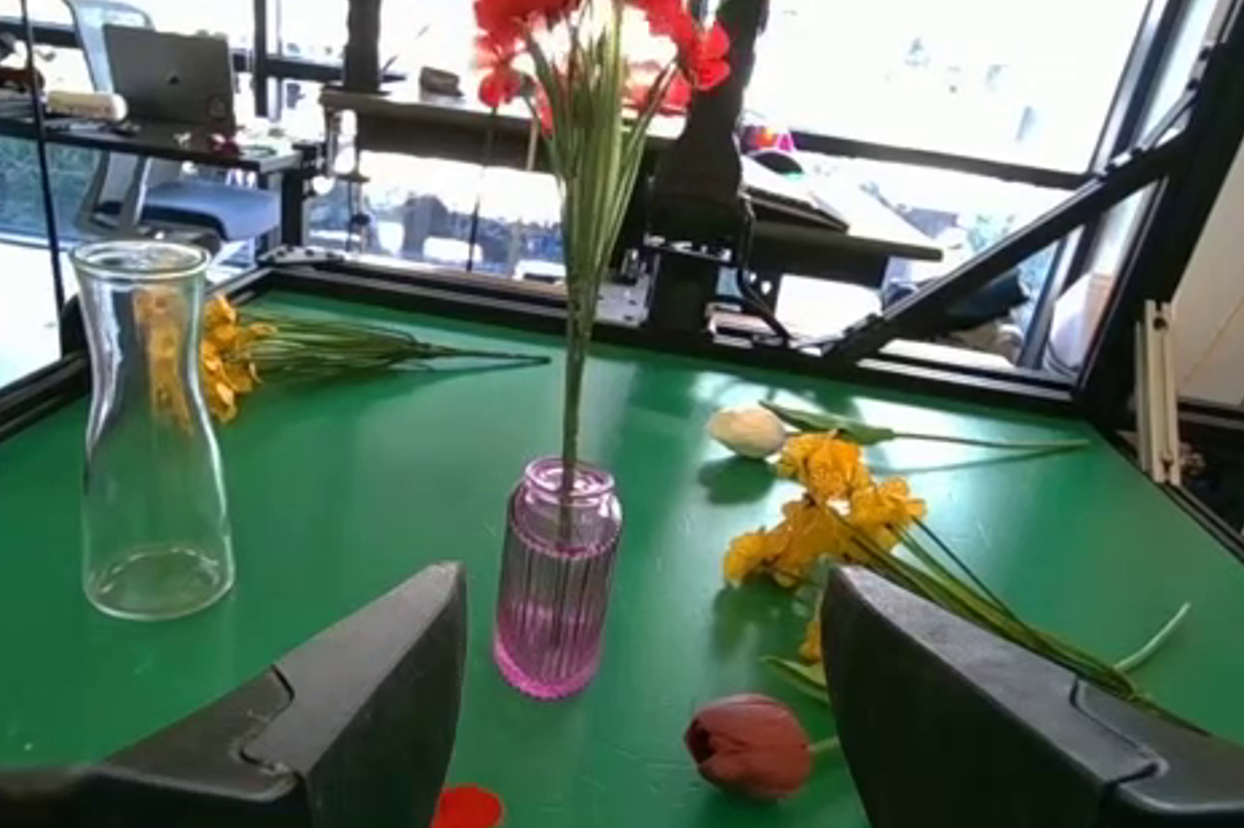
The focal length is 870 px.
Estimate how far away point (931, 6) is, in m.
3.096
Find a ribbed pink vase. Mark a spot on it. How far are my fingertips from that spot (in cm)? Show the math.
Where the fingertips would meet: pixel (651, 600), depth ≈ 11.0 cm
Ribbed pink vase: pixel (553, 585), depth ≈ 30.3 cm
Ahead = object depth - fingertip depth = 30.3 - 11.0 = 19.3 cm
Right of the fingertips ≈ -1.6 cm
Down from the fingertips ≈ 2.9 cm
Distance = √(ahead² + right² + down²) = √(19.3² + (-1.6)² + 2.9²) = 19.6 cm
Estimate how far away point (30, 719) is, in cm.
29.8
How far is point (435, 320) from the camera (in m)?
0.749
